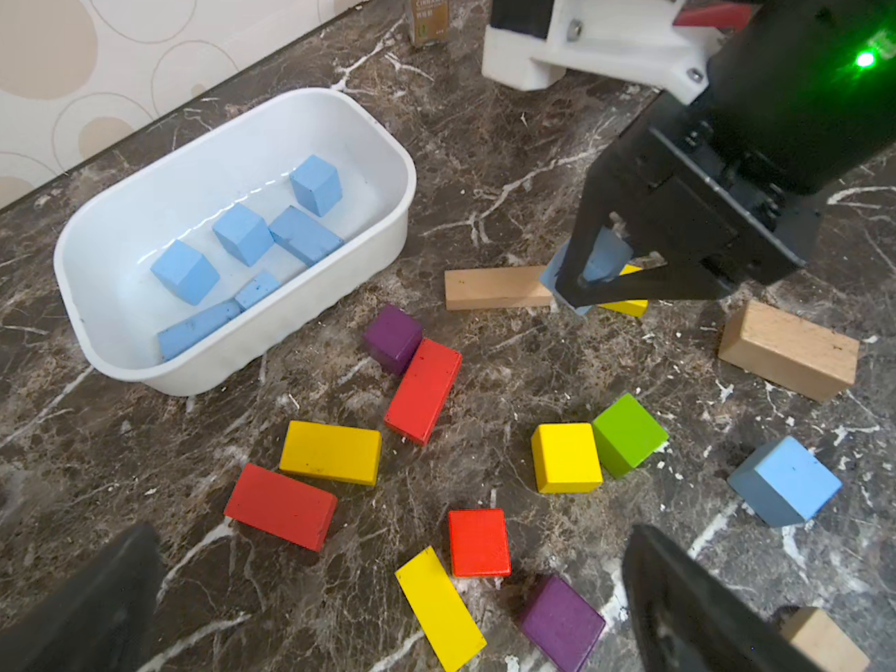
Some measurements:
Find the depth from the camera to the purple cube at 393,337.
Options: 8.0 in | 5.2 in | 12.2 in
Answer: 12.2 in
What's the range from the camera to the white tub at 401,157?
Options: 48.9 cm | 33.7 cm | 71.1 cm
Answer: 33.7 cm
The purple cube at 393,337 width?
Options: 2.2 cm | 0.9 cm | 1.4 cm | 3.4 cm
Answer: 3.4 cm
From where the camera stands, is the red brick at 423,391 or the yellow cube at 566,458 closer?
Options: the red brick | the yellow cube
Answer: the yellow cube
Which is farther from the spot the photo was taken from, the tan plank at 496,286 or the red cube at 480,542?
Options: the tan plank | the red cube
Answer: the tan plank
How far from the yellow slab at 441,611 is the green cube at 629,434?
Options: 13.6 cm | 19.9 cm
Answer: 13.6 cm
